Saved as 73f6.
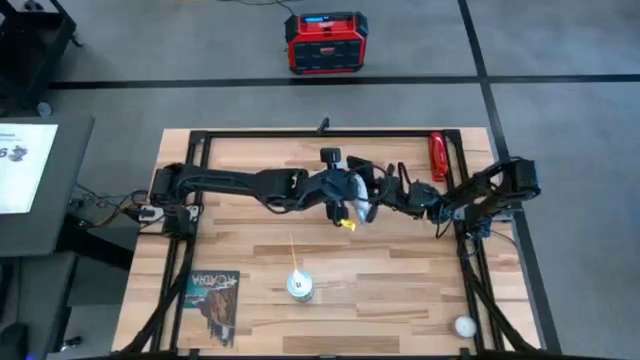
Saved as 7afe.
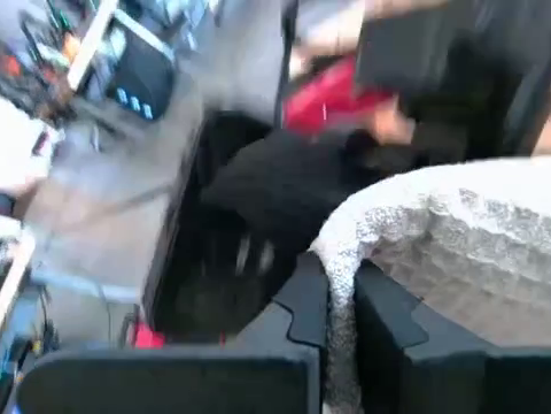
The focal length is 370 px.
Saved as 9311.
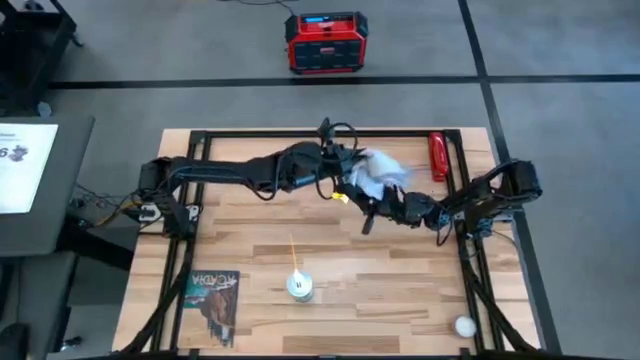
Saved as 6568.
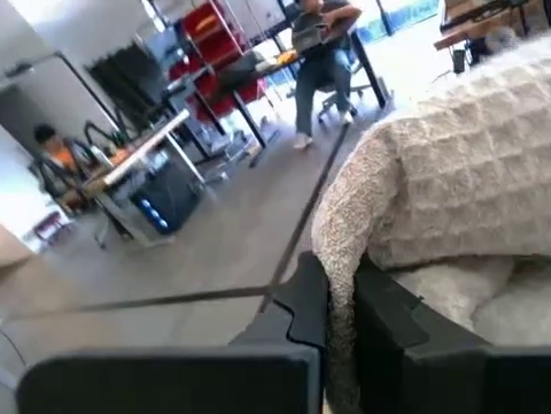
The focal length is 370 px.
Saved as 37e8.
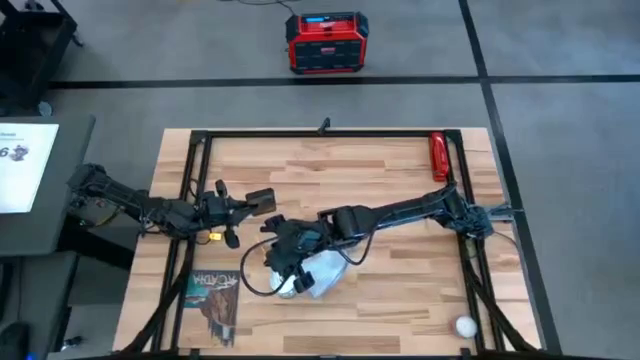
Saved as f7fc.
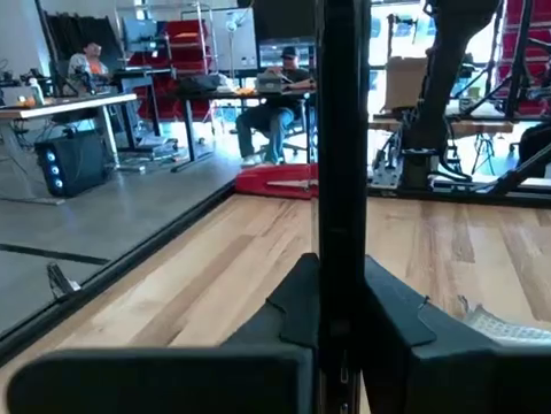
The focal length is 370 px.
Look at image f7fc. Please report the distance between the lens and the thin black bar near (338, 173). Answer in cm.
about 7.8 centimeters
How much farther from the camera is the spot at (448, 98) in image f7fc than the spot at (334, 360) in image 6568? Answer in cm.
50.9 centimeters
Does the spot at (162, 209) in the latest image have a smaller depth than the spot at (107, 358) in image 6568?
no
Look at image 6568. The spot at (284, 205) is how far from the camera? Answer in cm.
about 276.4 centimeters
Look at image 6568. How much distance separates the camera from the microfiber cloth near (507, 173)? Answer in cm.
about 8.4 centimeters
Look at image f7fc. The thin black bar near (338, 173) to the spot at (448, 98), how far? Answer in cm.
about 60.6 centimeters
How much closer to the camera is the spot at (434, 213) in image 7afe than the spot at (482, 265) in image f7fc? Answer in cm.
38.5 centimeters
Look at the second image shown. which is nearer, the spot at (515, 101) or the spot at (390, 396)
the spot at (390, 396)
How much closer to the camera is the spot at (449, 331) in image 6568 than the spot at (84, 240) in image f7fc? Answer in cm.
248.6 centimeters
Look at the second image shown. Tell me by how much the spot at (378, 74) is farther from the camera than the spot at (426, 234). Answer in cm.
about 7.1 centimeters
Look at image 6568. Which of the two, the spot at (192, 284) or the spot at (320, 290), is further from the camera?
the spot at (192, 284)
